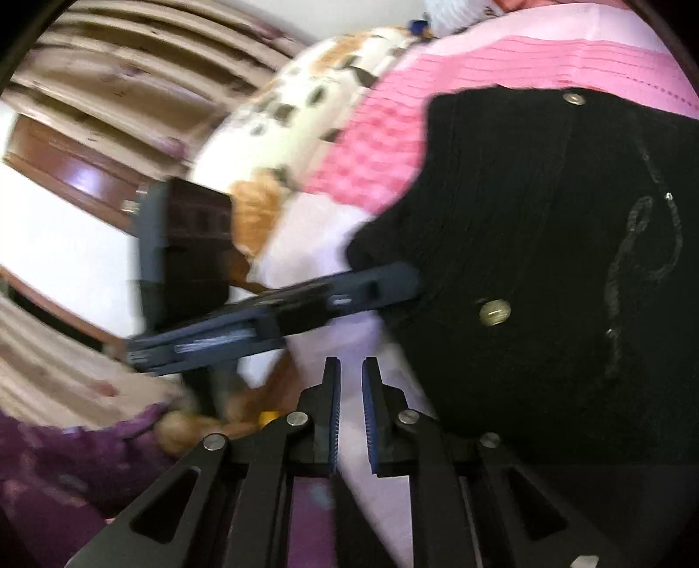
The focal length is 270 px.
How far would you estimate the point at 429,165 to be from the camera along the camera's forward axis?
126mm

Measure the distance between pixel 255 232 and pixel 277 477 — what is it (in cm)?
47.9

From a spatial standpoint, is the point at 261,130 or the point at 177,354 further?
the point at 261,130

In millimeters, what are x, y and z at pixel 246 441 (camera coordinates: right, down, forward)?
(-32, 47, 73)

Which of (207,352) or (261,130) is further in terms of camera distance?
(261,130)

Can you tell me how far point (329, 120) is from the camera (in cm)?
40.0

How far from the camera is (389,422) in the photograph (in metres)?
0.079

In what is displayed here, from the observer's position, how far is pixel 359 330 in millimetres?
172

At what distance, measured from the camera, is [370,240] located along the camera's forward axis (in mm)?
144

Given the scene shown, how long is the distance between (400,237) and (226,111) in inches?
36.51

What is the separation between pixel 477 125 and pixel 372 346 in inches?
5.41

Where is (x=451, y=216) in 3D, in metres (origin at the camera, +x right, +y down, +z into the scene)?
(0.047, -0.035, 0.110)

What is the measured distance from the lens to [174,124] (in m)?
0.634

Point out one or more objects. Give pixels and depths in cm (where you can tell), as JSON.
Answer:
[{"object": "purple sleeve", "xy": [65, 458]}, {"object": "pants", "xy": [545, 218]}, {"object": "floral pillow", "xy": [315, 96], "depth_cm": 39.4}]

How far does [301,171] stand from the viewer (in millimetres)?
436

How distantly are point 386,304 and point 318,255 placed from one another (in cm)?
13.2

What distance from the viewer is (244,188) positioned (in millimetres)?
464
